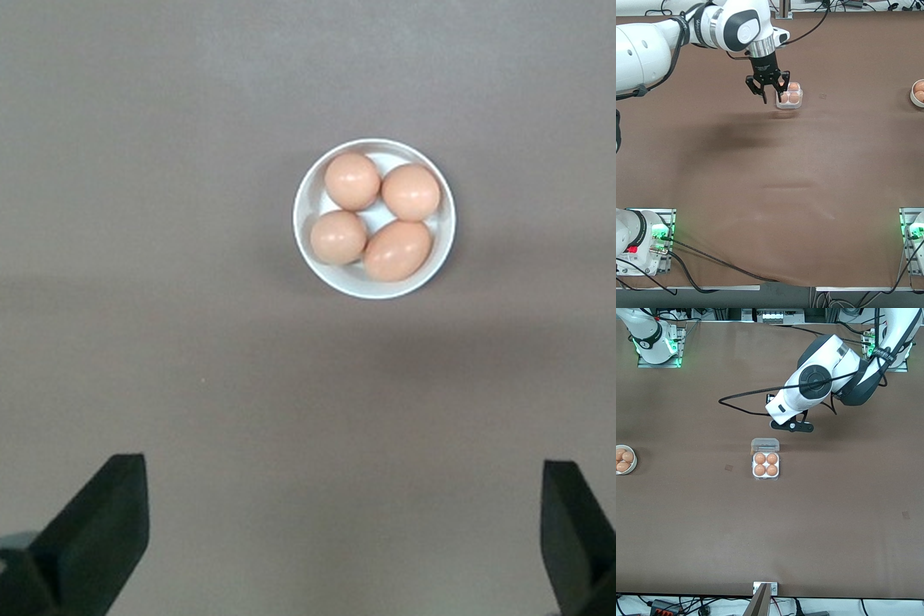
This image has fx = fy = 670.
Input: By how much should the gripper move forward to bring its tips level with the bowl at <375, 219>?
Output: 35.7 centimeters
